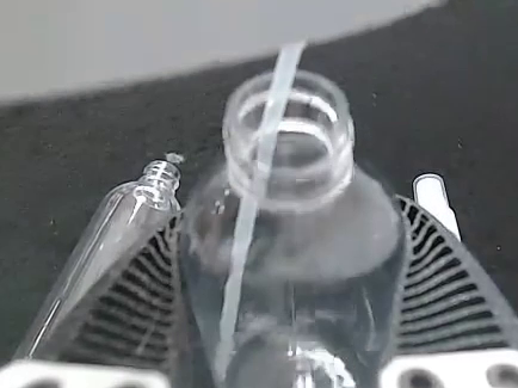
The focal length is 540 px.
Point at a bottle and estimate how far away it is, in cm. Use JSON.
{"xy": [324, 268], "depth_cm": 10.3}
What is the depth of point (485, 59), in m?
0.391
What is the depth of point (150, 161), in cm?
31.1
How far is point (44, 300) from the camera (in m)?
0.253
